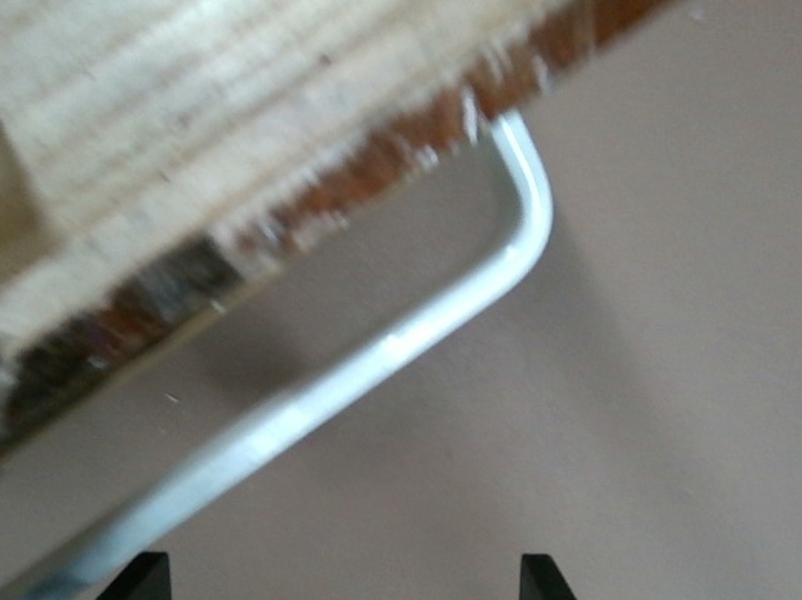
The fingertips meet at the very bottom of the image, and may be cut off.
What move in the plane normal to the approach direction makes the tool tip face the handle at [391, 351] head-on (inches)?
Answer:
Move 0.5 inches to the right and 2.7 inches up.
